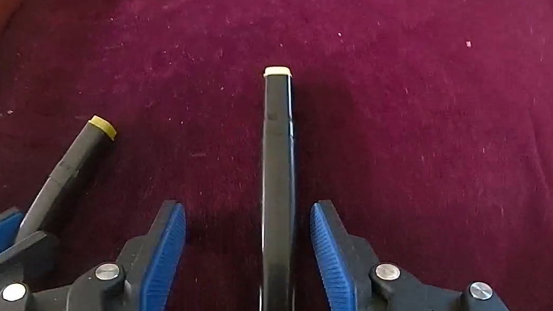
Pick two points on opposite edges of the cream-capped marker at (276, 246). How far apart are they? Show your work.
True size ≈ 1.2 cm
Edges: (261, 246), (295, 247)
Size in the image = √((295 - 261)² + (247 - 246)²) = 34 px
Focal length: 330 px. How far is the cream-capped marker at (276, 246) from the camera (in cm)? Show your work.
Depth = focal length · true size / size in the image = 330 · 1.2 / 34 = 11.6 cm
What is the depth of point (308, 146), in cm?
15.1
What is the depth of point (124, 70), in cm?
18.2
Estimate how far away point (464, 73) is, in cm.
16.5
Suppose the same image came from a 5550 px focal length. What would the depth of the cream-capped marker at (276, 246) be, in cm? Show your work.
Depth = focal length · true size / size in the image = 5550 · 1.2 / 34 = 195.9 cm
